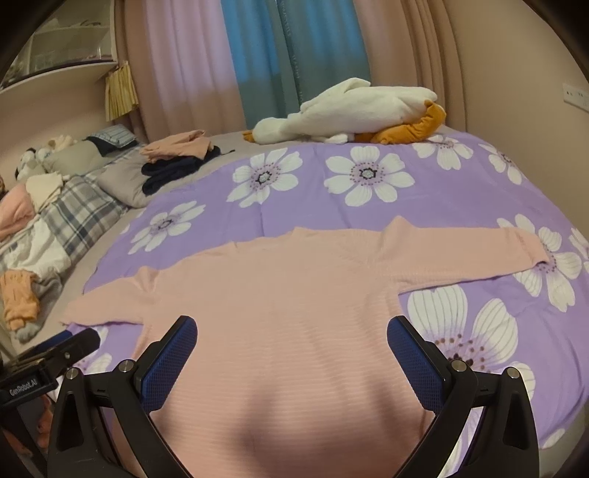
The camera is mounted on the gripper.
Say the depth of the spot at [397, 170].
51.9 centimeters
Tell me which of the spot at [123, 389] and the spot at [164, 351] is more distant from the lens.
the spot at [164, 351]
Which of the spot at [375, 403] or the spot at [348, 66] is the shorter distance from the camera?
the spot at [375, 403]
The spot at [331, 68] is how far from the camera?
100.5 centimeters
